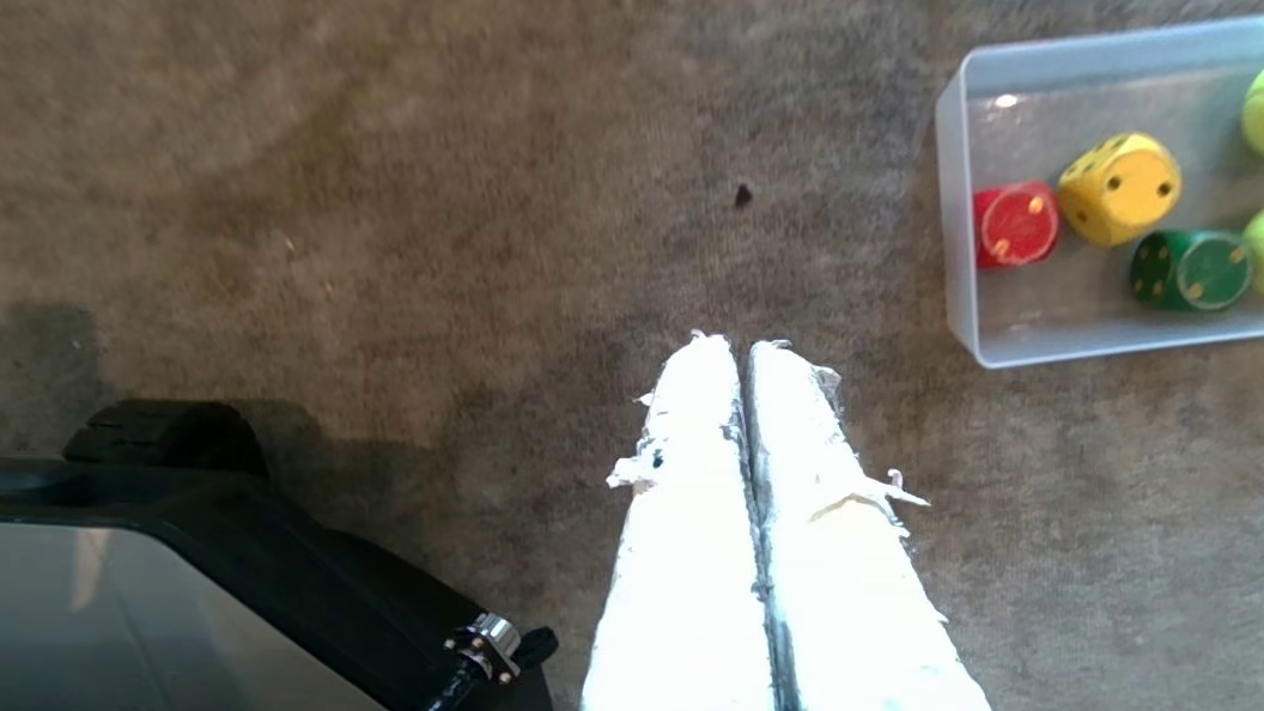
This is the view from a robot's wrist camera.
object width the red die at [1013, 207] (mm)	49
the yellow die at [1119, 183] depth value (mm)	445
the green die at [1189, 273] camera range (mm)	456
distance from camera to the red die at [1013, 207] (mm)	448
